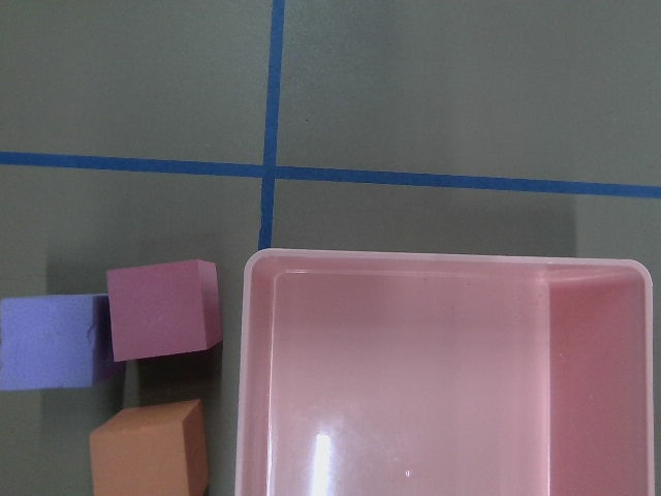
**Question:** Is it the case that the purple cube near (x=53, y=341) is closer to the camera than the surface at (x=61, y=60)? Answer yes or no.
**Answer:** Yes.

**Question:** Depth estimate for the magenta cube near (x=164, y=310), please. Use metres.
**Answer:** 0.311 metres.

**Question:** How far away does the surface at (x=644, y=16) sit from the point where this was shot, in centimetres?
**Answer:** 40.7 centimetres.

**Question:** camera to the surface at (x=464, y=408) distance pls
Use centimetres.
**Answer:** 37.2 centimetres.

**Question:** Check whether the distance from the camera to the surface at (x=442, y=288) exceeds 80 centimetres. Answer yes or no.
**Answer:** No.

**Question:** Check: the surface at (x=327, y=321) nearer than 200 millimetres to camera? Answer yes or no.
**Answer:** No.

